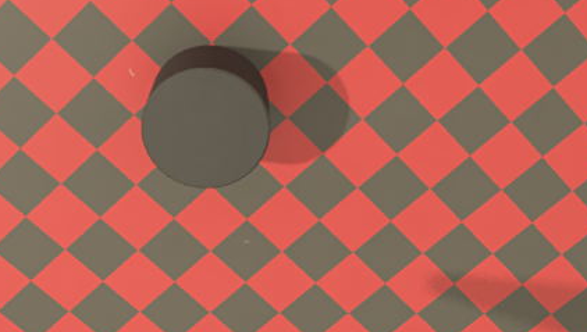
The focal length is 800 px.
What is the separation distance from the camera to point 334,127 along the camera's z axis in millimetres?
227

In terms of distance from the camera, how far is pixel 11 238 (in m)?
0.235

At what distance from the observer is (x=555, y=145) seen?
0.764 ft

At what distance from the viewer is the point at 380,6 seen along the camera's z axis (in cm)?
21.4

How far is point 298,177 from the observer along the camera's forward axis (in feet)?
0.763

